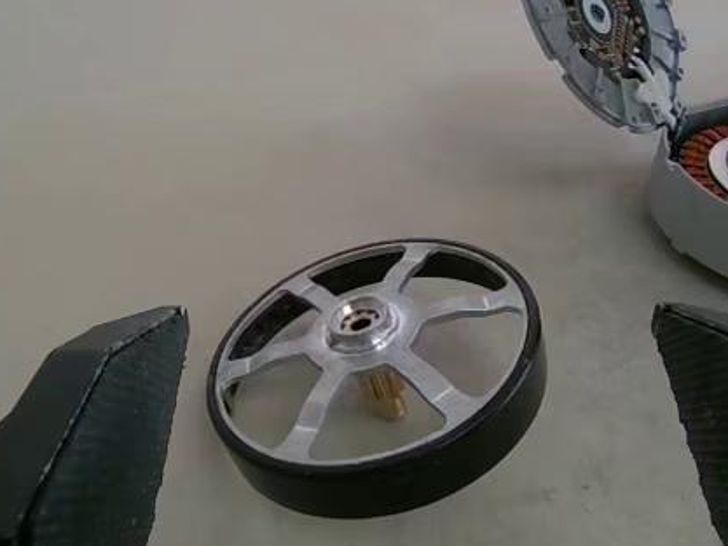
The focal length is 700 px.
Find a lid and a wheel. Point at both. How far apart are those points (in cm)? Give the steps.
Lid: pixel (594, 0), depth: about 22.8 cm
Wheel: pixel (362, 337), depth: about 16.3 cm
Difference in the image plane: about 13.2 cm
Depth difference = 22.8 - 16.3 = 6.5 cm
Total distance = sqrt(difference in the image plane^2 + depth difference^2) = sqrt(13.2^2 + 6.5^2) = 14.7 cm
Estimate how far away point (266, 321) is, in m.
0.183
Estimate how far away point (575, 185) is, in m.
0.260
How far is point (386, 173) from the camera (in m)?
0.265
